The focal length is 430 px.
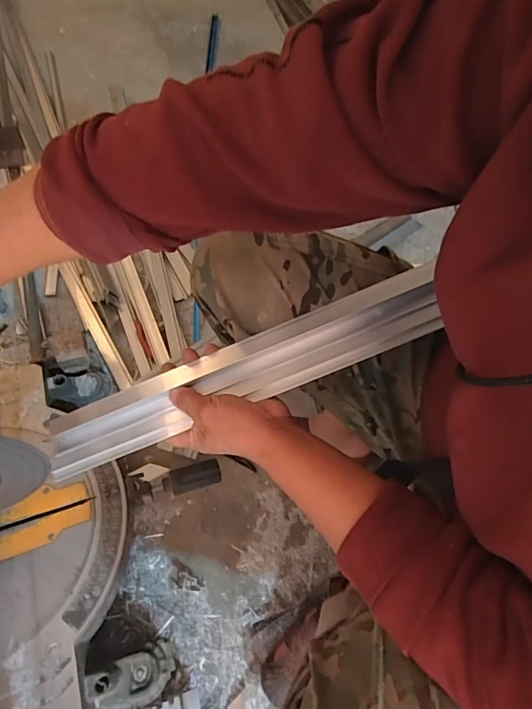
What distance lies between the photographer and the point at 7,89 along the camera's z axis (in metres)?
1.375

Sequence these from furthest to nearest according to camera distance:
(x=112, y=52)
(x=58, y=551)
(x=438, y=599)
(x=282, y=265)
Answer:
(x=112, y=52), (x=58, y=551), (x=282, y=265), (x=438, y=599)

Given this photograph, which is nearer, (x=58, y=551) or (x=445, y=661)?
(x=445, y=661)

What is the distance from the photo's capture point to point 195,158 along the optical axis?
260 millimetres

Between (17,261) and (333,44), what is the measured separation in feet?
0.813

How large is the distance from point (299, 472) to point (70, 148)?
289 millimetres

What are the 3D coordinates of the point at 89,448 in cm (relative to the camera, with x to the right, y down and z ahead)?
(-18.3, 9.8, 44.6)

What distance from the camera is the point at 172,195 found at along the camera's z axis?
0.900 feet

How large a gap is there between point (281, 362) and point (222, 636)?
0.459m

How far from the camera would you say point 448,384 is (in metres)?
0.420

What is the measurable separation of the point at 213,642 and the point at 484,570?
0.485m

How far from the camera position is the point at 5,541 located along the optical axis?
1.811ft

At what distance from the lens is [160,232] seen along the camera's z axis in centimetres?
30.5

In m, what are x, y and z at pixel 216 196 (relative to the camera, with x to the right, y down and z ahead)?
(-0.032, -0.101, 0.274)

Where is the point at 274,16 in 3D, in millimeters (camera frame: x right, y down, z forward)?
(31, -1325, 1669)

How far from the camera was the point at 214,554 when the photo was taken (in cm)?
69.1

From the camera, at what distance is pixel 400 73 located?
0.640 feet

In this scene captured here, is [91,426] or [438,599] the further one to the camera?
[91,426]

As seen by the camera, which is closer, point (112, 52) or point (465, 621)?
point (465, 621)

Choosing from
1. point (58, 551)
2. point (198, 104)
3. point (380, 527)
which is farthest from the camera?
point (58, 551)

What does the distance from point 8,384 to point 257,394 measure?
0.456m

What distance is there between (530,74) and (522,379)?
13.0cm

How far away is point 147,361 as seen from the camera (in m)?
0.837
